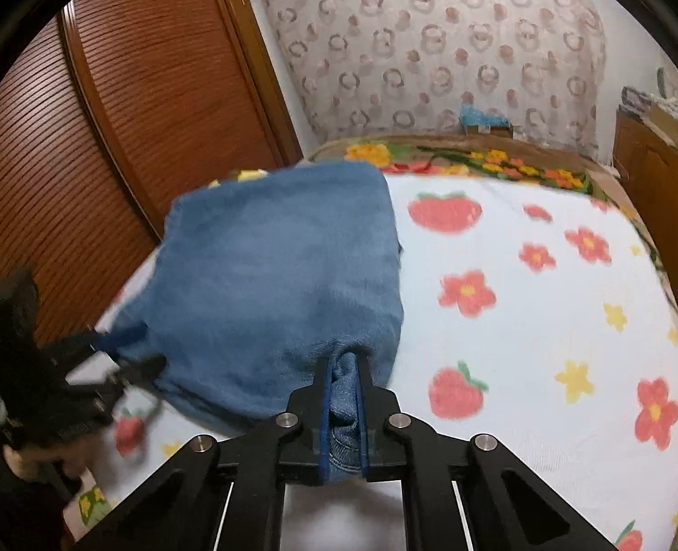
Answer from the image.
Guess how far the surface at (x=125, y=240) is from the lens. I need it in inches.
28.7 inches

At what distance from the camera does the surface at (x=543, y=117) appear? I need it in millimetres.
1176 millimetres

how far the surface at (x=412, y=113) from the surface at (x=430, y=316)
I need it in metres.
1.791 metres

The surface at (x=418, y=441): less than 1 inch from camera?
nope

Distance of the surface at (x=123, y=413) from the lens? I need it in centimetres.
23.6 centimetres

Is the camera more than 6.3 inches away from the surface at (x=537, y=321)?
yep

